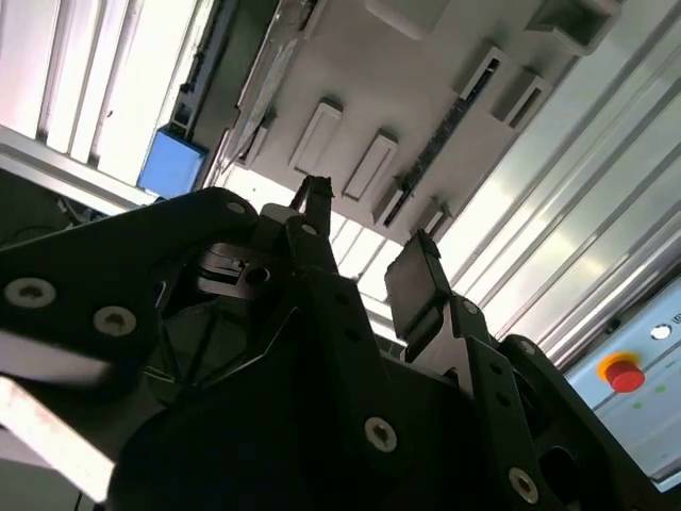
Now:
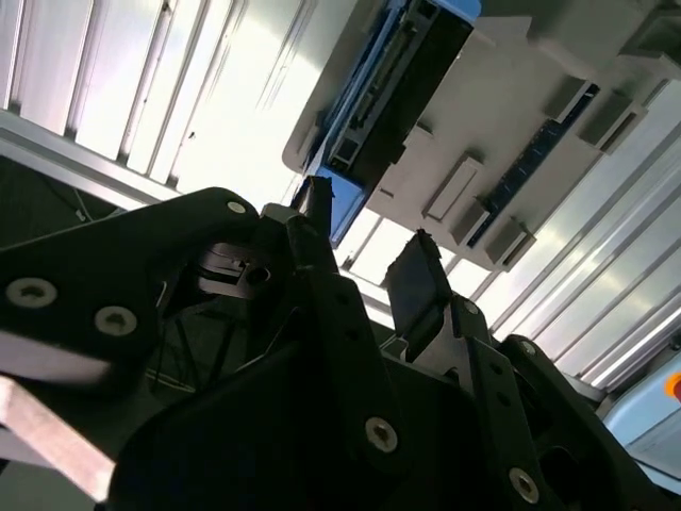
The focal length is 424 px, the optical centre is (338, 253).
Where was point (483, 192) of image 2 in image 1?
[402, 171]
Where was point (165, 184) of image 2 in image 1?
[87, 164]
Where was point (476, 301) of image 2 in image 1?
hidden
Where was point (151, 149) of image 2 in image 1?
[70, 128]
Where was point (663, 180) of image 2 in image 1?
[585, 160]
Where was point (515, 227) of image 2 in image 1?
[434, 207]
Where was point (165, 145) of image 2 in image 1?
[83, 124]
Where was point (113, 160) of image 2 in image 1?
[33, 139]
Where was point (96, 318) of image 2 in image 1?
on the gripper
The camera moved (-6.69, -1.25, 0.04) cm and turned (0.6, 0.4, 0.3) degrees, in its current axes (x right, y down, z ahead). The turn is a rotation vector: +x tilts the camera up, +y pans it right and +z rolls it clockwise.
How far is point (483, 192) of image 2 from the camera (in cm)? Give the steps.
In image 1: (402, 171)
Lens distortion: small
With the camera's turn undone = (402, 171) rotated by (-0.6, -0.4, -0.3) degrees = (398, 175)
Disparity in x = 398 - 483 = -85 px
Pixels from centre = 398 - 338 = 60 px
Depth = (focal length * move right - pixels from centre * move ahead) / disparity = (424 * (-6.69) - 60 * 0.04) / (-85) = (-2836.56 - 2.4) / (-85) = -2838.96 / (-85) = 33.4 cm
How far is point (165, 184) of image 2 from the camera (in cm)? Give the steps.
In image 1: (87, 164)
Lens distortion: small
With the camera's turn undone = (87, 164) rotated by (-0.6, -0.4, -0.3) degrees = (83, 170)
Disparity in x = 83 - 165 = -82 px
Pixels from centre = 83 - 338 = -255 px
Depth = (focal length * move right - pixels from centre * move ahead) / disparity = (424 * (-6.69) - (-255) * 0.04) / (-82) = (-2836.56 - (-10.2)) / (-82) = -2826.36 / (-82) = 34.5 cm
